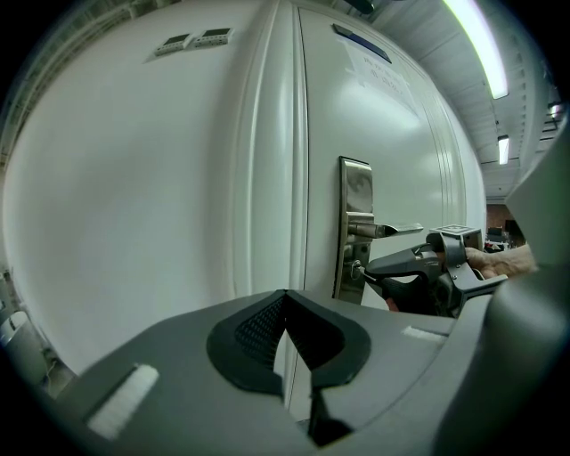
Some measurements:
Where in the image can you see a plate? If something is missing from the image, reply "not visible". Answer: (x=355, y=222)
